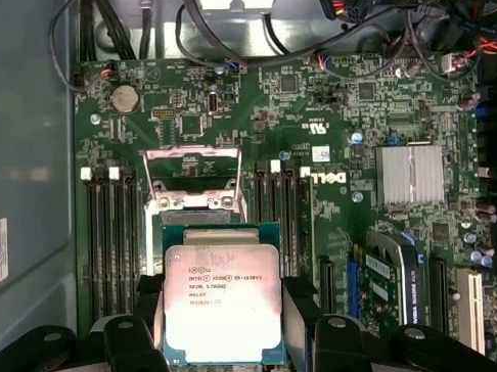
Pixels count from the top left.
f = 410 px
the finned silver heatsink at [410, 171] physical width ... 46 mm
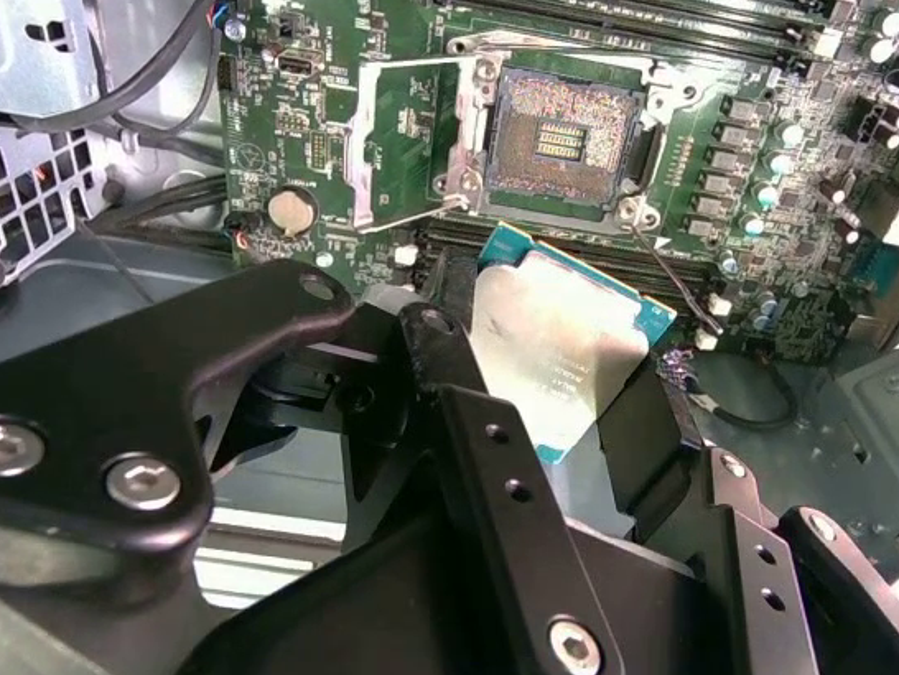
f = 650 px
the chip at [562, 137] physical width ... 57 mm
